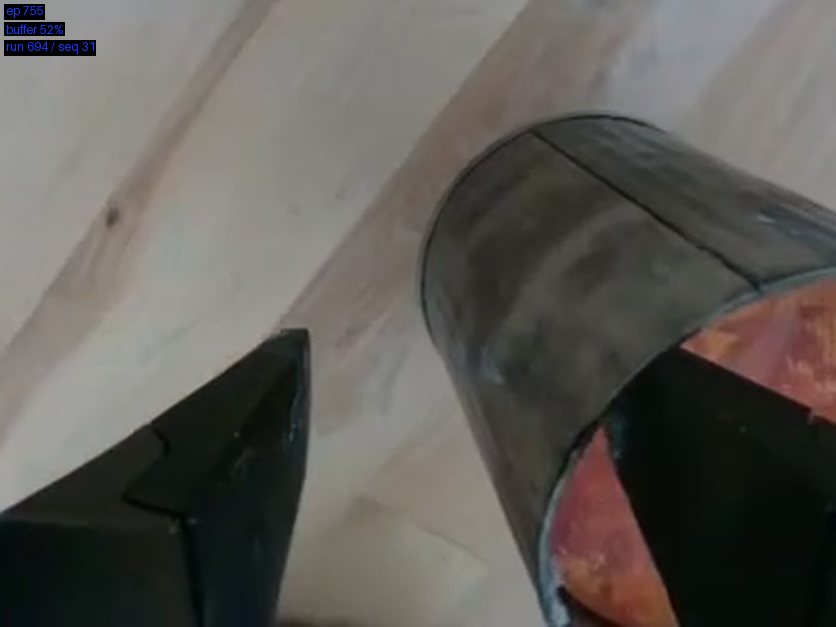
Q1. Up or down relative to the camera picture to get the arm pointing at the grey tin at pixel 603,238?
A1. Up

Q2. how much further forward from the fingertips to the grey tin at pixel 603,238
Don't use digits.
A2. Eleven millimetres

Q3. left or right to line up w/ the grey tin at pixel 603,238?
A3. Right

